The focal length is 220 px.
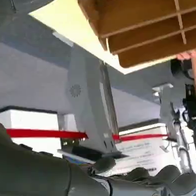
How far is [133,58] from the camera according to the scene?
0.31 metres

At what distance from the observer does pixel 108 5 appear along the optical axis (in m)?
0.28

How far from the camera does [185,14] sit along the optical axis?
0.858 feet

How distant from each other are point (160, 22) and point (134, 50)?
0.05 meters

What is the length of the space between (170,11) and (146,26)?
0.04 meters

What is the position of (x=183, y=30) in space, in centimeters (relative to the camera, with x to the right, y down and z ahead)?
(10.6, -8.4, 25.8)

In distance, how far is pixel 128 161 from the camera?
7570mm

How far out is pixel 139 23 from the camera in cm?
25.9

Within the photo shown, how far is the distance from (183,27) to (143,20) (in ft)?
0.17

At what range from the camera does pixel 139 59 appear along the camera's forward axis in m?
0.30

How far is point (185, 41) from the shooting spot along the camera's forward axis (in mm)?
275

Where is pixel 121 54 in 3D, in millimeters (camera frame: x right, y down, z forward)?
(35, -62, 313)

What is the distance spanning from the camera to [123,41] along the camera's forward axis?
290 millimetres
